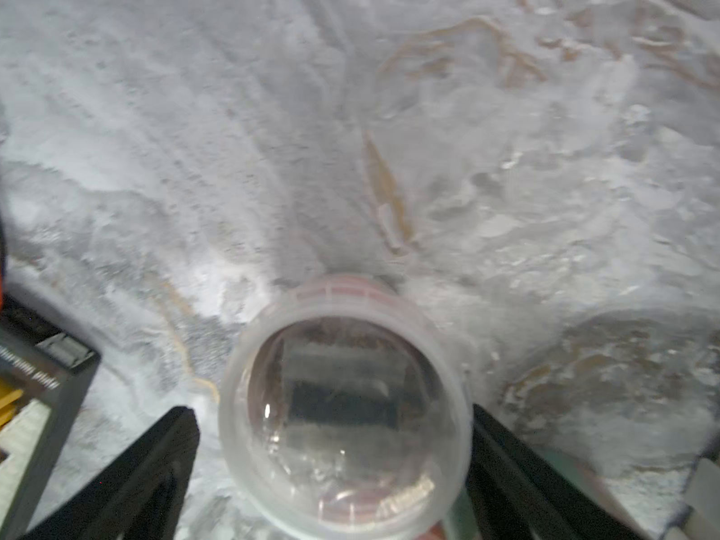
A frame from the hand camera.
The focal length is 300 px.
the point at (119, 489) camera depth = 6.1 cm
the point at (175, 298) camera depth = 14.0 cm
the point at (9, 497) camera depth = 14.2 cm
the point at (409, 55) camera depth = 12.2 cm
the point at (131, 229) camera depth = 13.2 cm
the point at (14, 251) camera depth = 13.3 cm
